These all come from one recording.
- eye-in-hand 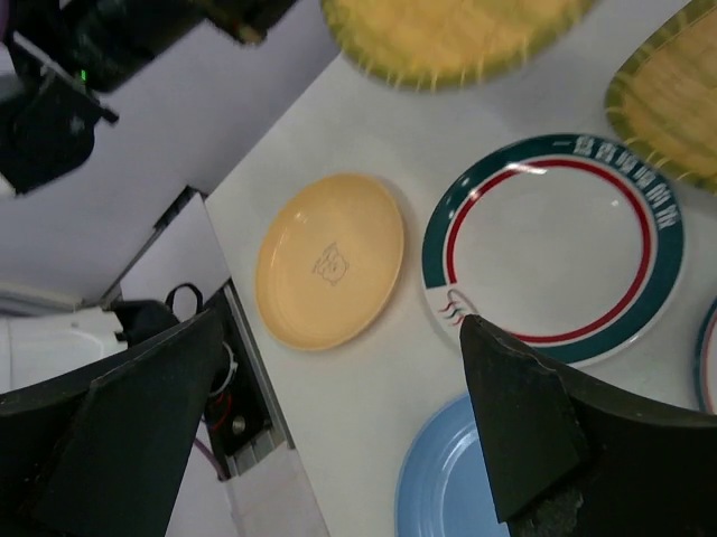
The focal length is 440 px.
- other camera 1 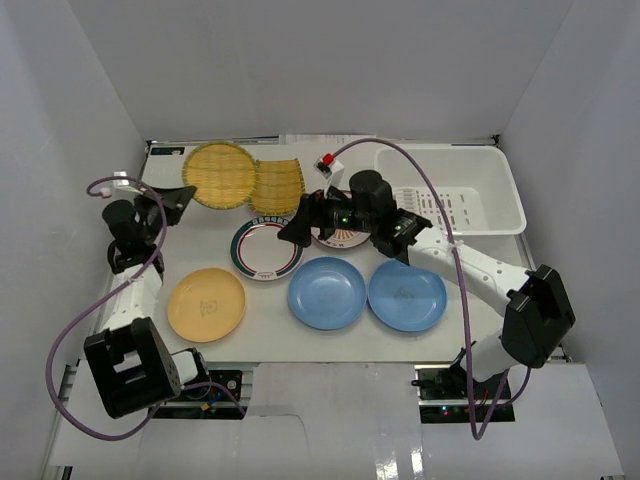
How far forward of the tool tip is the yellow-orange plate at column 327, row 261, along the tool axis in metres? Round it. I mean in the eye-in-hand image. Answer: I'd say 0.24 meters.
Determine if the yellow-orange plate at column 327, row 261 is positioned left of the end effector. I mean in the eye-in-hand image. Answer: Yes
